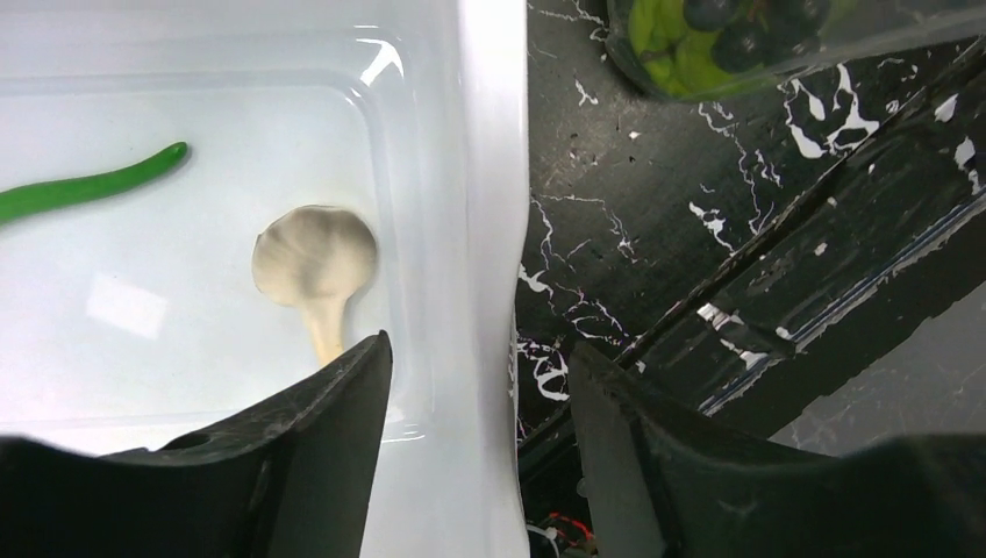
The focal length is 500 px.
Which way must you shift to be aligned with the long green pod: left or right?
Left.
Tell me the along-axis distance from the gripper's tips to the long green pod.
4.5 inches.
